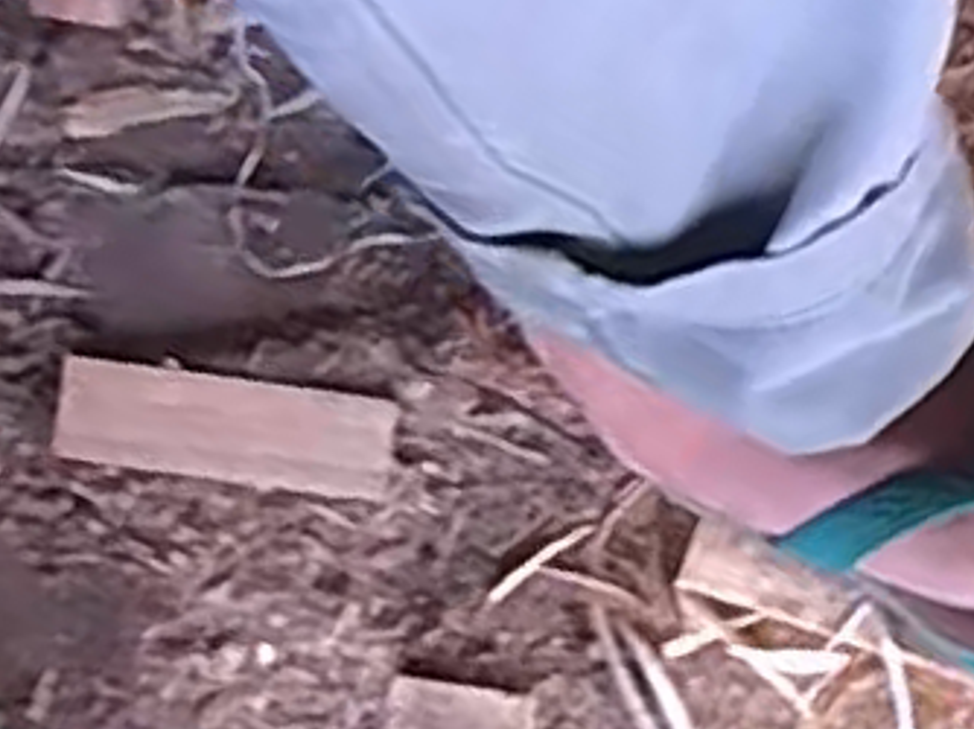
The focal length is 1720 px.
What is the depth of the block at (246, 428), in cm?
66.1
